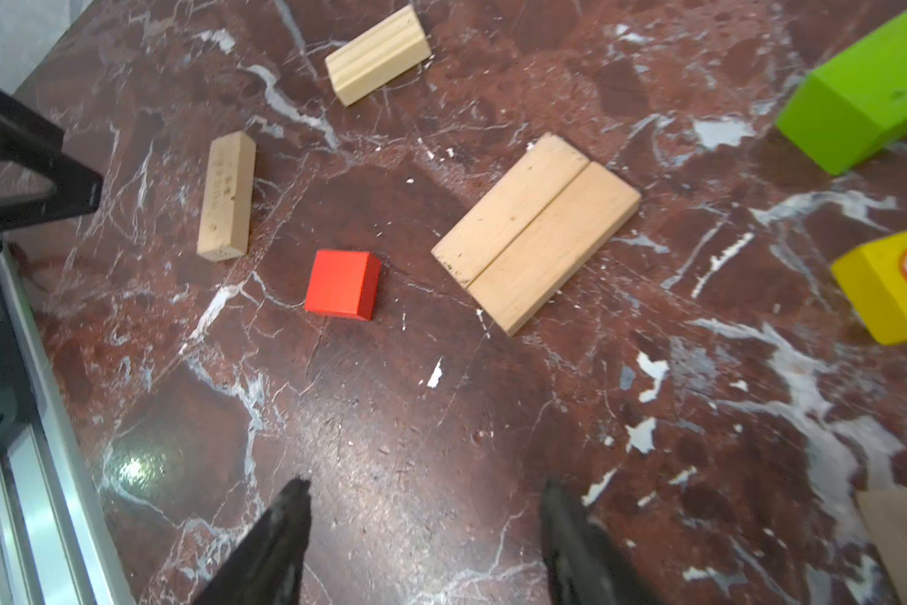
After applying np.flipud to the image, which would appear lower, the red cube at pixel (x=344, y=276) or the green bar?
the green bar
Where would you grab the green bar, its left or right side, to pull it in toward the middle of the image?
left
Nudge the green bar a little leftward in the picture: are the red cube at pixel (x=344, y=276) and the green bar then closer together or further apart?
closer together
